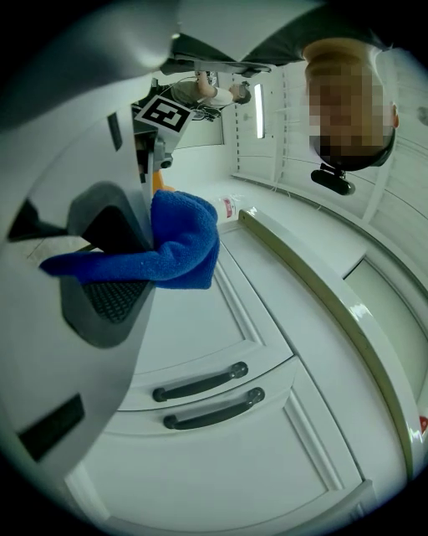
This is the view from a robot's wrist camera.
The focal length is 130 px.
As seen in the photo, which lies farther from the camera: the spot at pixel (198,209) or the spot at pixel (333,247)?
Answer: The spot at pixel (333,247).
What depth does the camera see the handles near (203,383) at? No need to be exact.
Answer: 0.11 m.
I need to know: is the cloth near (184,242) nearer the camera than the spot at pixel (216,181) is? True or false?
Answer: True.
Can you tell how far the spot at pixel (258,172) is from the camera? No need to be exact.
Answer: 2.89 m.
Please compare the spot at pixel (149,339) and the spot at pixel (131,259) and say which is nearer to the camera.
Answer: The spot at pixel (131,259).
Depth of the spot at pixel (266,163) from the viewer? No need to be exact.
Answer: 2.51 m.
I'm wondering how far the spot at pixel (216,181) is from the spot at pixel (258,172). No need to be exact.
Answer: 1.24 m.
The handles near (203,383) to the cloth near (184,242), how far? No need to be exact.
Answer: 0.15 m.
